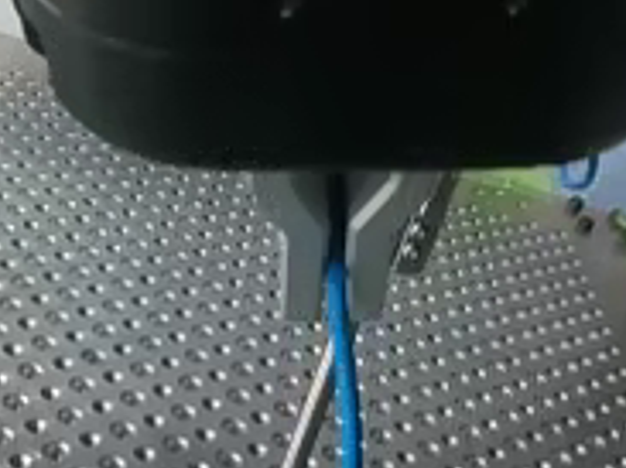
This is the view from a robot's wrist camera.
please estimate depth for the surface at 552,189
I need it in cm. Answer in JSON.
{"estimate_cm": 74.6}

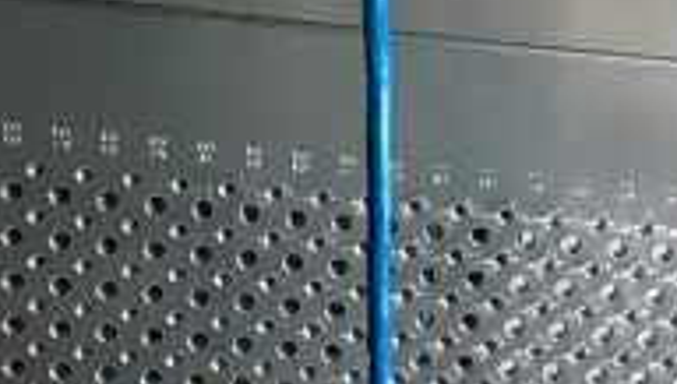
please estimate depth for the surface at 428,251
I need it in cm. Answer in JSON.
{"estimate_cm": 45.8}

